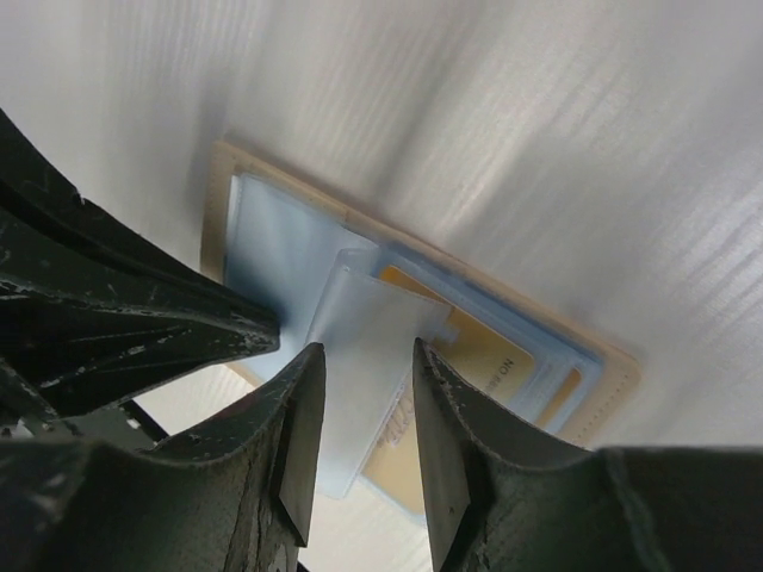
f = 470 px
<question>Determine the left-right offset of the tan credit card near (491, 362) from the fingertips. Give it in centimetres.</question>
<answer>My estimate is 3.9 centimetres to the right.</answer>
